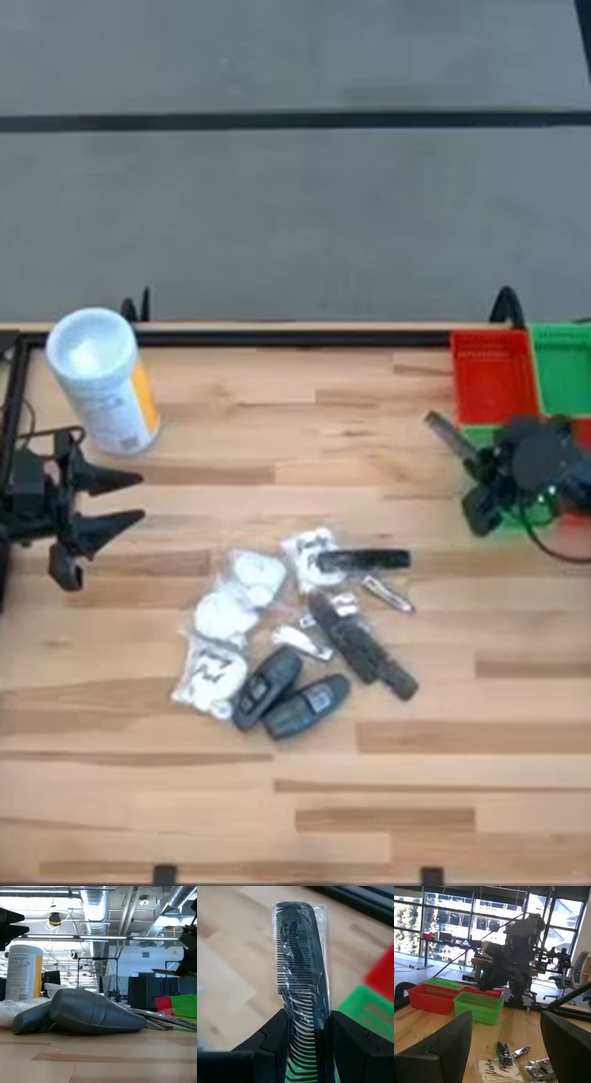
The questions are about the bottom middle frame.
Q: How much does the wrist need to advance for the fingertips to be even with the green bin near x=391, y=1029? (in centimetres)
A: 5.4 centimetres.
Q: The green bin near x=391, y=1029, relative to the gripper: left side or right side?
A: It's right for the green bin near x=391, y=1029.
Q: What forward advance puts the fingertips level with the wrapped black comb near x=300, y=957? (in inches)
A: That'd be 0.4 inches.
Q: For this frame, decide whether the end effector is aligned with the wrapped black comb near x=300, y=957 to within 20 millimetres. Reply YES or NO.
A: NO.
